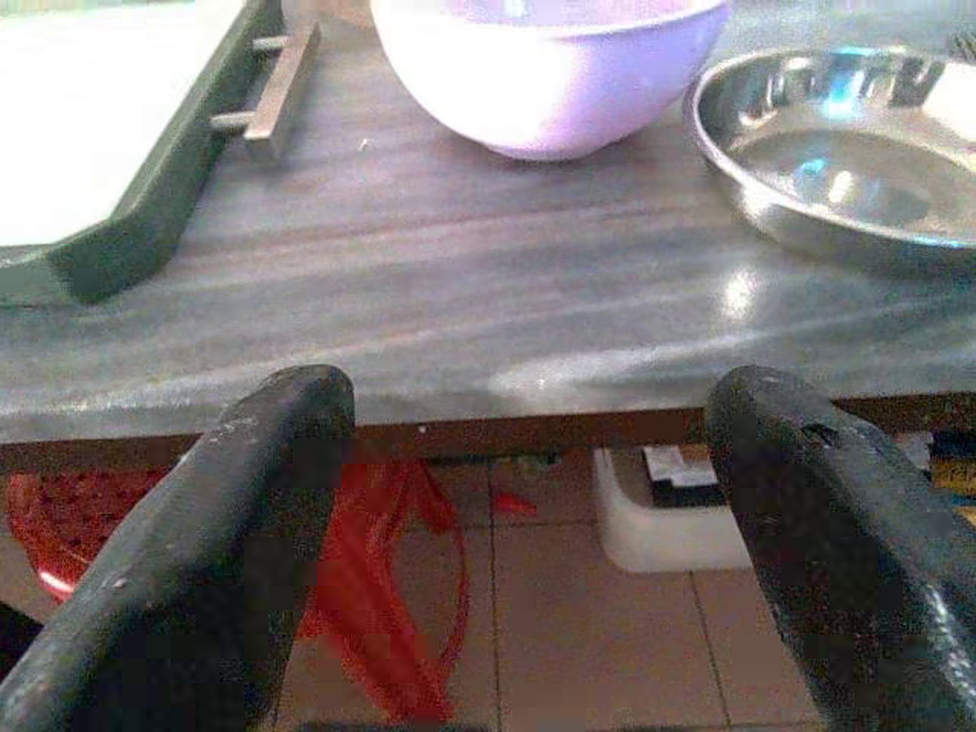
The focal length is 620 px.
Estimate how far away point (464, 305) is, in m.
0.195
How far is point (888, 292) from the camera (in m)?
0.192
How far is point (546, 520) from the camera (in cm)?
91.0
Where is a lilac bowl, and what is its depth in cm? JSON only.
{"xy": [548, 67], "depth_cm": 19.3}
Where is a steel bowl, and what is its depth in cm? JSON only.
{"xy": [841, 154], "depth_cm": 23.9}
